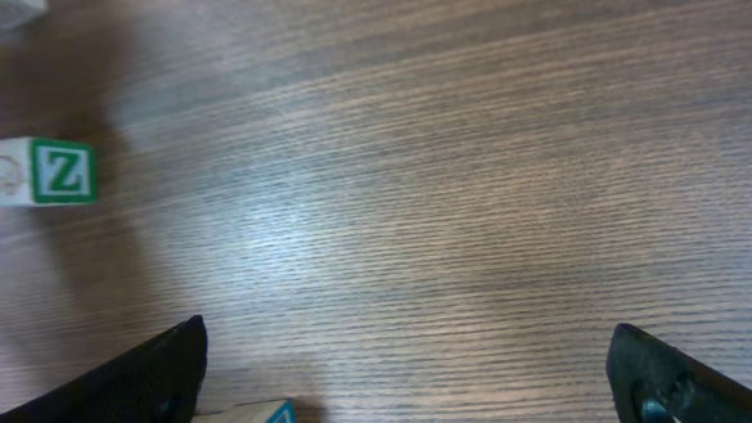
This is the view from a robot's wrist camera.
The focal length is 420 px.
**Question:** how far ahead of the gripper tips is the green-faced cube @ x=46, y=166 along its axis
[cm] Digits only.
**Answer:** 10.2

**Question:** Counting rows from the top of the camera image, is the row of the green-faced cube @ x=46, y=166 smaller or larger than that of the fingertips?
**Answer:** smaller

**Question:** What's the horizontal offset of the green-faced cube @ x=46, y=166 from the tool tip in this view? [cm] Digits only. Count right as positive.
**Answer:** -16.5

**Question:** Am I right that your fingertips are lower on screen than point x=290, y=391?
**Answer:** no

